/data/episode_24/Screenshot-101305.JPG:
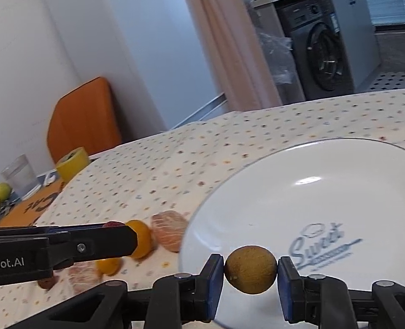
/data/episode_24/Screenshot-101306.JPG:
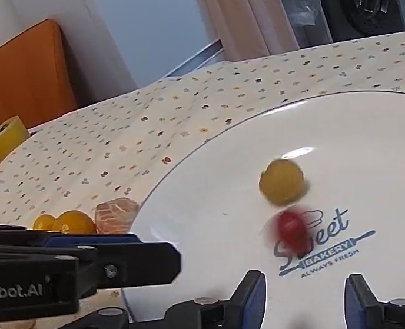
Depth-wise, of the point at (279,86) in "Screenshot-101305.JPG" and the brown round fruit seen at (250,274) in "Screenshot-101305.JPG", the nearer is the brown round fruit seen at (250,274) in "Screenshot-101305.JPG".
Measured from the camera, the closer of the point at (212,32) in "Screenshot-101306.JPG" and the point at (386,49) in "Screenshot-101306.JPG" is the point at (386,49) in "Screenshot-101306.JPG".
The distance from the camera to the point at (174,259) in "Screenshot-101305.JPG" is 12 inches.
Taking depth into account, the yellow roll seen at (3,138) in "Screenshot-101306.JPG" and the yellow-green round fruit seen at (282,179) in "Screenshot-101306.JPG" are 21 inches apart.
